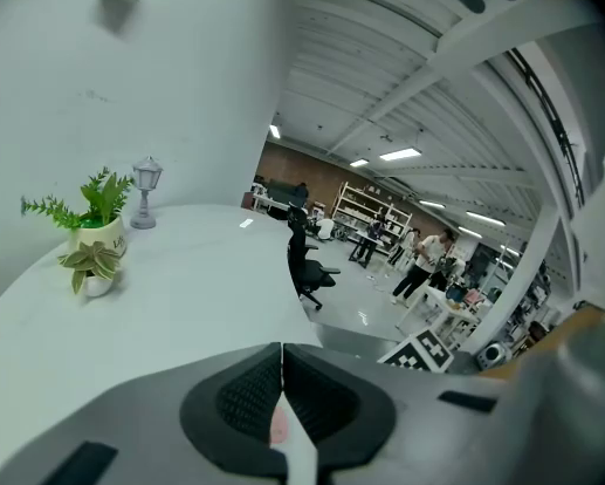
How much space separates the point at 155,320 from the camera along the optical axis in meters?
0.187

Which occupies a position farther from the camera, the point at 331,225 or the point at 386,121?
the point at 331,225

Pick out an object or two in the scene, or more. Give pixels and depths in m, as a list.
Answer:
- tiny lamp post (146, 189): 0.350 m

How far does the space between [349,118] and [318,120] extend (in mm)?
789

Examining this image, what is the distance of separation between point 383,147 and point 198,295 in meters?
4.587

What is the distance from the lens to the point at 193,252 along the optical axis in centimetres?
38.2

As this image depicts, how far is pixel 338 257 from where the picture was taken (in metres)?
4.444

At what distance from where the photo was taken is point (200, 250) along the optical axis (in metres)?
0.407

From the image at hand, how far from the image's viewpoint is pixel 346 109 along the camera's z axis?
2.757m

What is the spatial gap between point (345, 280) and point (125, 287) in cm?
333.7

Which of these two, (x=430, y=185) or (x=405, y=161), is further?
(x=430, y=185)

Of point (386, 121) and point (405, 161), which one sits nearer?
point (386, 121)

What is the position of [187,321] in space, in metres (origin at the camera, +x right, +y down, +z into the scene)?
(-0.169, 0.117, 0.214)

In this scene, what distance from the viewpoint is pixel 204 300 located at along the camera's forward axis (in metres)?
0.267

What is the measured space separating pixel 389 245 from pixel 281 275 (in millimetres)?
6084

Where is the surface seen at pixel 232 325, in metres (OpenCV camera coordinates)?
(-0.109, 0.131, 0.247)

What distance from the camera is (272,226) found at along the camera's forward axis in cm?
84.1

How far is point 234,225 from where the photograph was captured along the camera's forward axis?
0.663 metres
